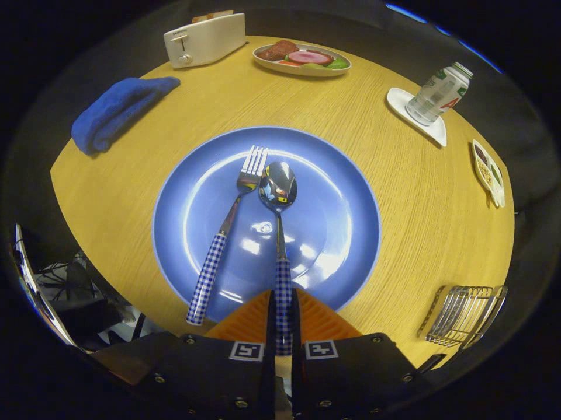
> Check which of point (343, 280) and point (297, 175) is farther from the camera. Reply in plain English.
That's point (297, 175).
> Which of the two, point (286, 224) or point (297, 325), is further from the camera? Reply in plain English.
Probably point (286, 224).
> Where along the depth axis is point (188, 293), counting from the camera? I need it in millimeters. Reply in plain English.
Estimated at 129 mm.
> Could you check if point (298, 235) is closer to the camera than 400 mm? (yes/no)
Yes.
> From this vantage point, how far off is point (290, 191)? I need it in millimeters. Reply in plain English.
Depth: 168 mm.
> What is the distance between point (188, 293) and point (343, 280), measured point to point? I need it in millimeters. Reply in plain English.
Just about 133 mm.
